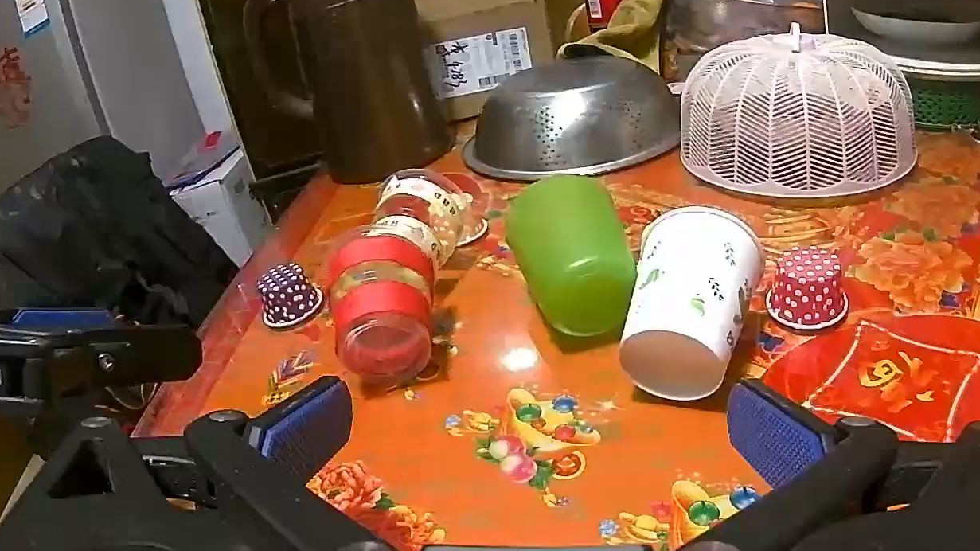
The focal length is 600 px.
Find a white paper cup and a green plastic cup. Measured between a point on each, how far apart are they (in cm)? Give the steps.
White paper cup: at (700, 261), depth ~ 27.9 cm
Green plastic cup: at (564, 232), depth ~ 33.3 cm
Difference across the image ~ 6.6 cm
Depth difference = 33.3 - 27.9 = 5.4 cm
Total distance = sqrt(difference across the image**2 + depth difference**2) = sqrt(6.6**2 + 5.4**2) = 8.5 cm
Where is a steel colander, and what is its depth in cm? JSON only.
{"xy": [586, 114], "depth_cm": 56.2}
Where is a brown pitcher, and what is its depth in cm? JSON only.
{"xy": [373, 107], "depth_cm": 62.0}
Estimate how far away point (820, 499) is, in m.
0.064
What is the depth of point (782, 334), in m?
0.311
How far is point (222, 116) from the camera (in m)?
1.660
